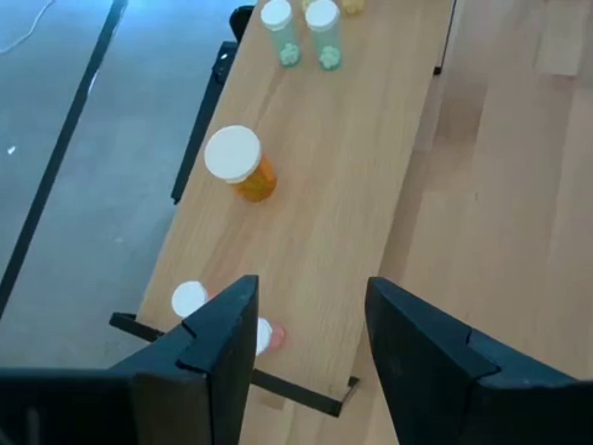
Out of the orange bottle at pixel (237, 161) and the point at (496, 194), closest to the camera is the orange bottle at pixel (237, 161).
The point at (208, 219) has a depth from the camera of 36.5 cm.
From the viewpoint of this photo, the point at (325, 402) is 28.9 cm away.
Of the two, the point at (20, 139) and the point at (487, 364), the one nearest the camera is the point at (487, 364).
Of the two, the point at (572, 125) and the point at (125, 187), the farther is the point at (125, 187).
From the point at (487, 364) to the orange bottle at pixel (237, 161) it is 26.4 cm.
